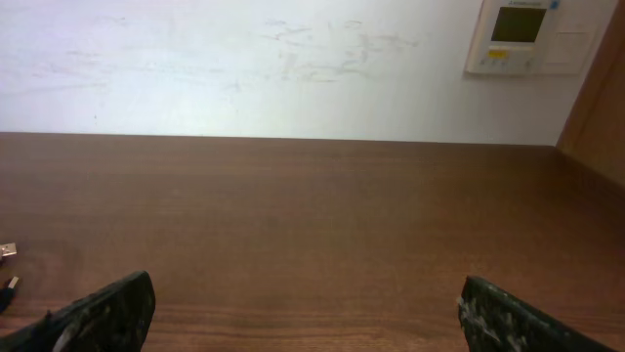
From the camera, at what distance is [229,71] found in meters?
0.562

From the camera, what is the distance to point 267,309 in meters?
0.288

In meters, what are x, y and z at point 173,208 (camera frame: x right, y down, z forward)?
(-0.178, 0.044, 0.412)

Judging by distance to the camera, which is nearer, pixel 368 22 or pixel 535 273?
pixel 535 273

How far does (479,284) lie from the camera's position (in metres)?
0.086

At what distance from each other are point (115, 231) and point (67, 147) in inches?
11.58

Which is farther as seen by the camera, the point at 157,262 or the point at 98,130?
the point at 98,130

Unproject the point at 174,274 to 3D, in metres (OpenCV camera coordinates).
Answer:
(-0.136, 0.100, 0.318)

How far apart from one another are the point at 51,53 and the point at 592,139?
3.217 ft

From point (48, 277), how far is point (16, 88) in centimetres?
44.4

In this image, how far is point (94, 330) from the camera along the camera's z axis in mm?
69

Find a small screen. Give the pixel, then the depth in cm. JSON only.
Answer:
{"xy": [517, 35], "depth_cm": 54.7}

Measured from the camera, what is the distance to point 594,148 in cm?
58.4

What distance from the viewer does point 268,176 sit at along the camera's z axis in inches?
19.46

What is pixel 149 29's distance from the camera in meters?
0.522

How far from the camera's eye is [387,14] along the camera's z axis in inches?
20.82

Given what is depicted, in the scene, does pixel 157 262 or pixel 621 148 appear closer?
pixel 157 262

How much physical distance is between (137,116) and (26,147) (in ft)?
0.605
